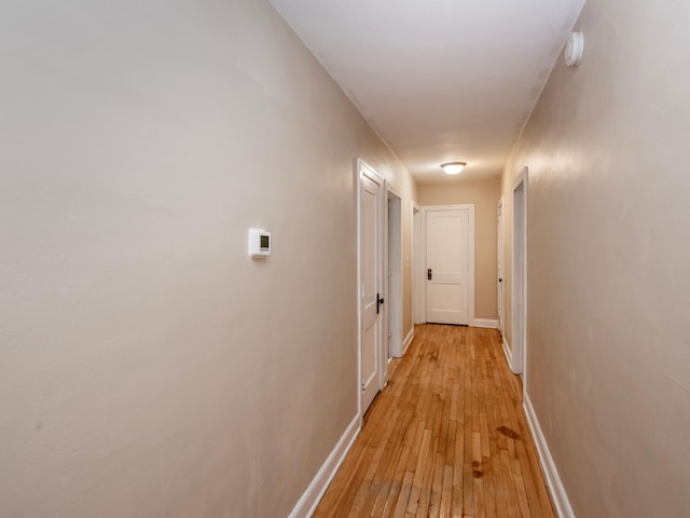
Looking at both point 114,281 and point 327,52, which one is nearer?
point 114,281

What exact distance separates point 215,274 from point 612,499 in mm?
1581

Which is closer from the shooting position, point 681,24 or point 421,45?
point 681,24

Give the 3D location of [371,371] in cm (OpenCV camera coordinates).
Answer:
(24, 100, 328)

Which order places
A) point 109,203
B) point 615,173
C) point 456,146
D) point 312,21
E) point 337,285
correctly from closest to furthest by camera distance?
point 109,203
point 615,173
point 312,21
point 337,285
point 456,146

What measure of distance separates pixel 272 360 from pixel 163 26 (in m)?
1.23

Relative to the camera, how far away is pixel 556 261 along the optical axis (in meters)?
2.09

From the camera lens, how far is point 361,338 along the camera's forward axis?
288 cm

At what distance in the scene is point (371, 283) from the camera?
10.4 ft

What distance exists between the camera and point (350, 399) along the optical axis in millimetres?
2656

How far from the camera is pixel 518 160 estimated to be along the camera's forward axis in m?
3.67

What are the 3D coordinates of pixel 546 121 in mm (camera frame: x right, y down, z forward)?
(1309, -895, 2396)

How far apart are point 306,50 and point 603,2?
1.28 m

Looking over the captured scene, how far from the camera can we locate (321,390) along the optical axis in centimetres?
212

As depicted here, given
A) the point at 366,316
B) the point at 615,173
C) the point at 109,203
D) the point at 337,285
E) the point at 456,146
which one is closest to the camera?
the point at 109,203

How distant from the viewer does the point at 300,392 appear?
1851 mm

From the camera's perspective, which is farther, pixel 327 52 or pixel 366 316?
pixel 366 316

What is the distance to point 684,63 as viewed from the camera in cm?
87

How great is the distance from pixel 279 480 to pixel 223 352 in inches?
30.7

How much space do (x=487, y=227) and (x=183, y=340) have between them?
5.80m

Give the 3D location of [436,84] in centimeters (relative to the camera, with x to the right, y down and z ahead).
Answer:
(58, -112, 236)

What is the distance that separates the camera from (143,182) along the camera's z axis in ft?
3.13

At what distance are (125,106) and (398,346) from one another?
162 inches
